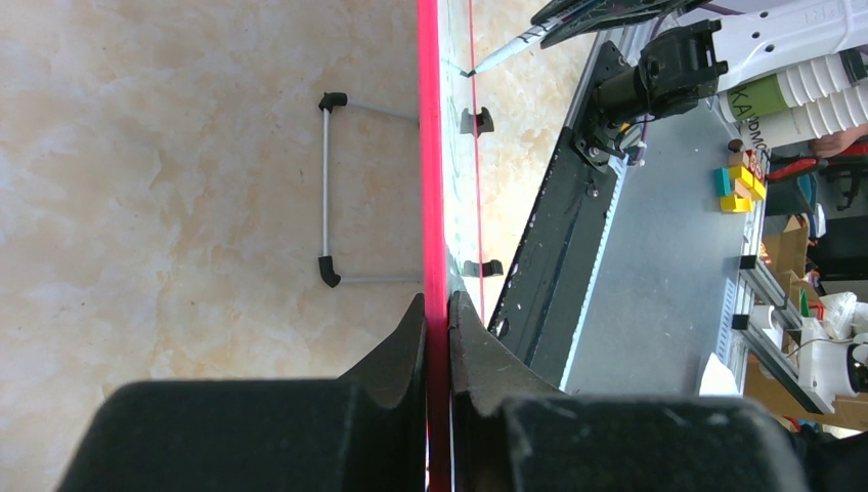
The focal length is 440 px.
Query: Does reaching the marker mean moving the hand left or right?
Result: right
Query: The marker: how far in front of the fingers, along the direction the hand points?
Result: approximately 22.3 cm
